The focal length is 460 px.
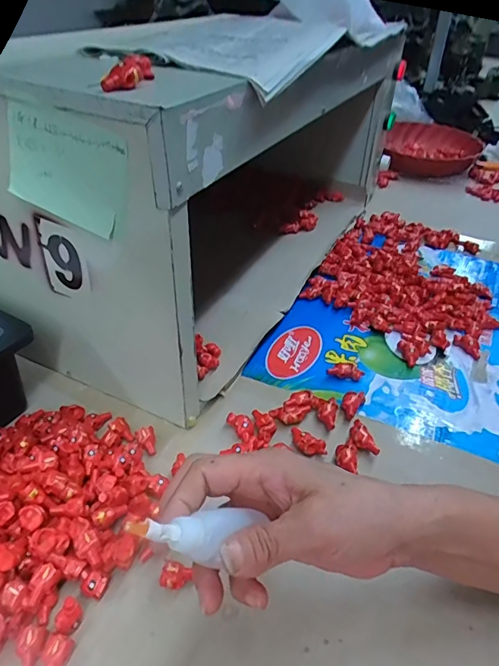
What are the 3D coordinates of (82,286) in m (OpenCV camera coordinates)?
(-0.141, -0.039, 0.386)

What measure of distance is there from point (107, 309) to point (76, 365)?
0.112 meters

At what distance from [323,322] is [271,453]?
321mm

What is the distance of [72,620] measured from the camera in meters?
0.290

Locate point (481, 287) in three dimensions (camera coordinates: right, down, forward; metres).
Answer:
(0.312, -0.061, 0.618)

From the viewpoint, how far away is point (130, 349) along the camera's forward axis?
403mm

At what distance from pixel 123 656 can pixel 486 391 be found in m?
0.400

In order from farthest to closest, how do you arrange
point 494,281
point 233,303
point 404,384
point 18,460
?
point 494,281 > point 233,303 > point 404,384 > point 18,460

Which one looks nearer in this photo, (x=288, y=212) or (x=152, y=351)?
(x=152, y=351)

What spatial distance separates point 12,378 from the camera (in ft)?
1.378

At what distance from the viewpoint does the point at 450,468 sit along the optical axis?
0.397 metres

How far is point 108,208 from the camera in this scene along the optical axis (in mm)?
320

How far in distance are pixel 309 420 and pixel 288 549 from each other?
21.1 cm

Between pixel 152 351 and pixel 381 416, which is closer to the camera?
pixel 152 351

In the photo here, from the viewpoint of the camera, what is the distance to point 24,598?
29.2 centimetres

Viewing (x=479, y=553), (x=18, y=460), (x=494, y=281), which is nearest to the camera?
(x=479, y=553)

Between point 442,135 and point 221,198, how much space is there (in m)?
0.731

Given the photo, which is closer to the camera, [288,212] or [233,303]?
[233,303]

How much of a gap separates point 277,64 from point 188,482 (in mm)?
315

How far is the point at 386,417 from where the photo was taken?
17.44 inches

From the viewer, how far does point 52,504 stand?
333 millimetres

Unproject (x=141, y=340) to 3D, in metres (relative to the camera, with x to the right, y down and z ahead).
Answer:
(-0.091, 0.006, 0.388)

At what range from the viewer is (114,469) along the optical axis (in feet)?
1.219
